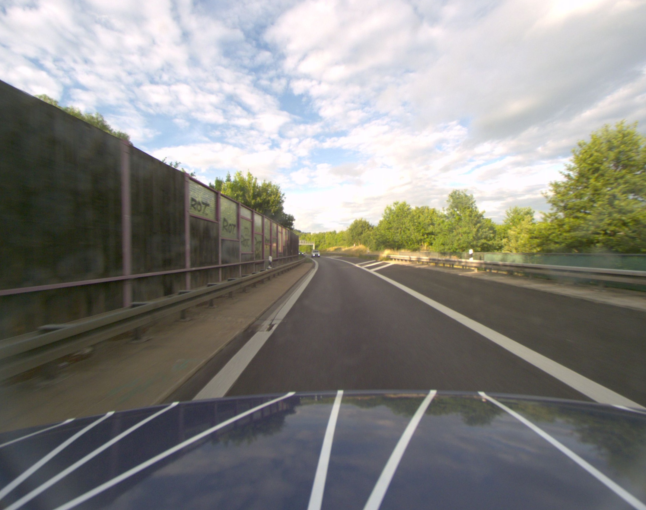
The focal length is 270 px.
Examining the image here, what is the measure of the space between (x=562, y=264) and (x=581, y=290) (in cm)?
210

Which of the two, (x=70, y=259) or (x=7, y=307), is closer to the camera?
(x=7, y=307)

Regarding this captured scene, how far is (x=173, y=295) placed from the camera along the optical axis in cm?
654

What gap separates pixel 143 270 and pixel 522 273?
13072mm

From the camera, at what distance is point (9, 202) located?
337 centimetres

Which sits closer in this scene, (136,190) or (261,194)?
(136,190)

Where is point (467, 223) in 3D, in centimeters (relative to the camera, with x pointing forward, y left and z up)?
(2928, -1606, 344)

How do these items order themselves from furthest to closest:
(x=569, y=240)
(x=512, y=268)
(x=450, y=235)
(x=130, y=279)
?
1. (x=450, y=235)
2. (x=569, y=240)
3. (x=512, y=268)
4. (x=130, y=279)

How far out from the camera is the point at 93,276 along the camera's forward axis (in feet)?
14.6

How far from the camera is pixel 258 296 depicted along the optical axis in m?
9.85

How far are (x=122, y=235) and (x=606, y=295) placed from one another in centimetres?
1093

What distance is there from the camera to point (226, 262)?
9637mm

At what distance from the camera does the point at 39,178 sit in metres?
3.69

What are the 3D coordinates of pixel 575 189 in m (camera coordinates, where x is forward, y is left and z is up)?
(11.82, -11.64, 3.00)

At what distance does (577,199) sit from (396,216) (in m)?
33.6

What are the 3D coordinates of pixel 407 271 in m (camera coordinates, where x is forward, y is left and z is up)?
(15.71, -5.00, -0.99)

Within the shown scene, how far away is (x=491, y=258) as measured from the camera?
44.0ft

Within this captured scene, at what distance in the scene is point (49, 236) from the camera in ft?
12.5

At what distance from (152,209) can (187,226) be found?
4.26 ft

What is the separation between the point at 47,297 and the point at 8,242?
30.5 inches

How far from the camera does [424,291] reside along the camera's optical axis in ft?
29.3

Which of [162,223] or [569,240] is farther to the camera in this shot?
[569,240]

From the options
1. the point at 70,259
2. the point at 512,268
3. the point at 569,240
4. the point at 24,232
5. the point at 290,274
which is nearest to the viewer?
the point at 24,232
